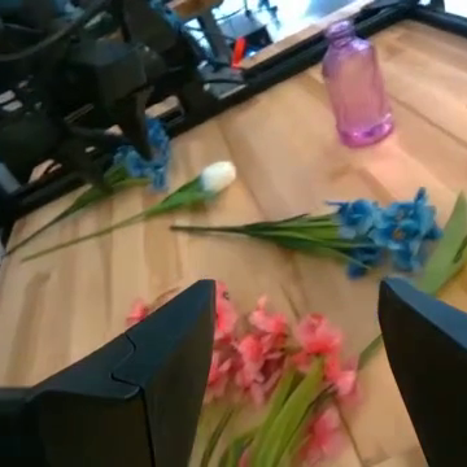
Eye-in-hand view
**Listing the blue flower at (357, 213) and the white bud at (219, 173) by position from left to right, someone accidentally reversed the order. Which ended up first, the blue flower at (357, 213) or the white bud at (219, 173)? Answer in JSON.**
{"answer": "the blue flower"}

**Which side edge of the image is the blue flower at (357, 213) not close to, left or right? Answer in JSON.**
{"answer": "left"}

